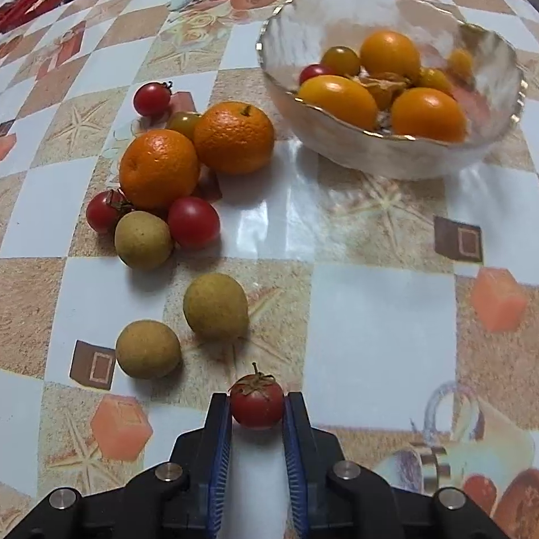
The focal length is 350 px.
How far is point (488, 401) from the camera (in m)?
0.117
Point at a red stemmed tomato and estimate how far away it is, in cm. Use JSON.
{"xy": [255, 396], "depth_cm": 11.7}
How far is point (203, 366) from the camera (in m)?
0.140
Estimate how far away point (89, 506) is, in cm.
6.5
